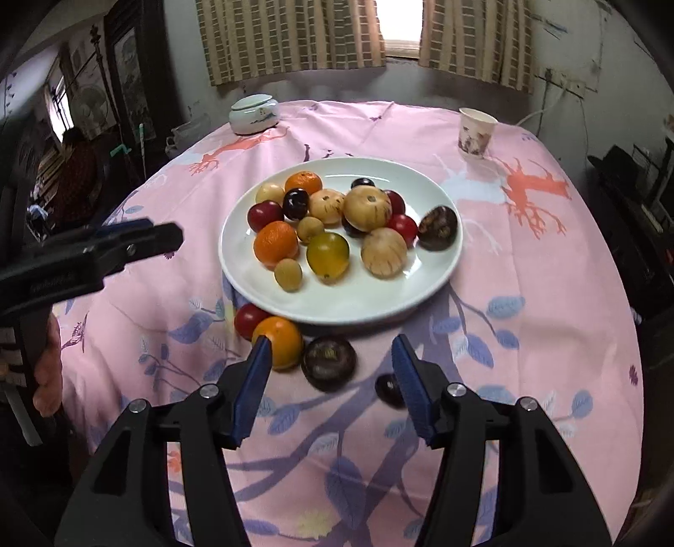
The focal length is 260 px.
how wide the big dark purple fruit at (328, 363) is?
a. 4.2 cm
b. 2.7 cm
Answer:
a.
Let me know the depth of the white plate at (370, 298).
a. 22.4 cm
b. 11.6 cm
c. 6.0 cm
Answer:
a.
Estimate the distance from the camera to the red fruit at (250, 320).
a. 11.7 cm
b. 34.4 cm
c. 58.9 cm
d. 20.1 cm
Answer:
d.
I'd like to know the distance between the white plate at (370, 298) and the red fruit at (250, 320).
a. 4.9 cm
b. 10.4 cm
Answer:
b.
